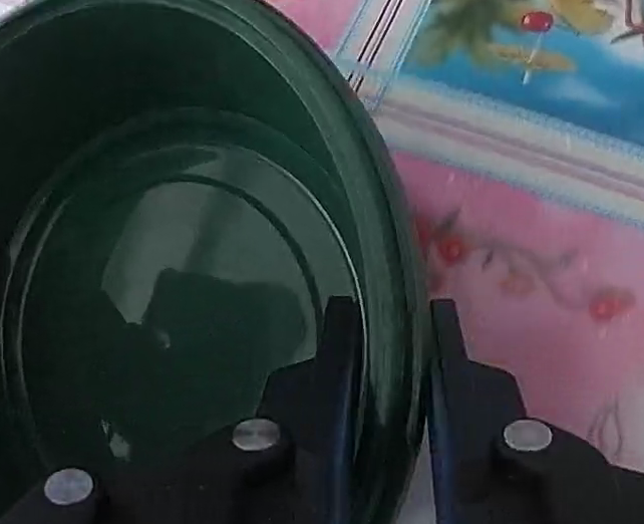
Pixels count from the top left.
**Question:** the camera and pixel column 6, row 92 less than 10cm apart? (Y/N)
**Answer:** N.

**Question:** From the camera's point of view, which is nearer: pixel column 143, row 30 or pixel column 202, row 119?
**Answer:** Pixel column 143, row 30.

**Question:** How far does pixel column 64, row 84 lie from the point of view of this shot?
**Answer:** ~17.3cm.

